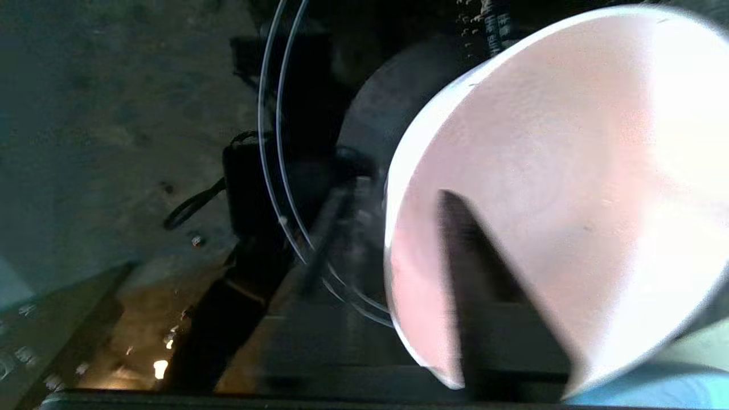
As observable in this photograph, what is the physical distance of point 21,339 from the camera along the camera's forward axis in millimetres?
145

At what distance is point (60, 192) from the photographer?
160 millimetres

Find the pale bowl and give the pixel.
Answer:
[558,188]
